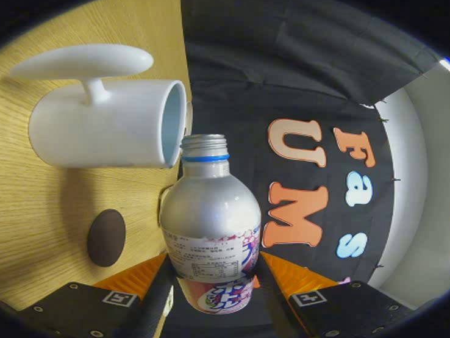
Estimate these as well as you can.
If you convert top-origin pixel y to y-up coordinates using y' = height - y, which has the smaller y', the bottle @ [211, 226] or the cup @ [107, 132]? the bottle
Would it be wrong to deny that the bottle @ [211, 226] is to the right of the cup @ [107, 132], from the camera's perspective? yes
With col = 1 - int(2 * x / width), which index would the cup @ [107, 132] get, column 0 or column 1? column 1
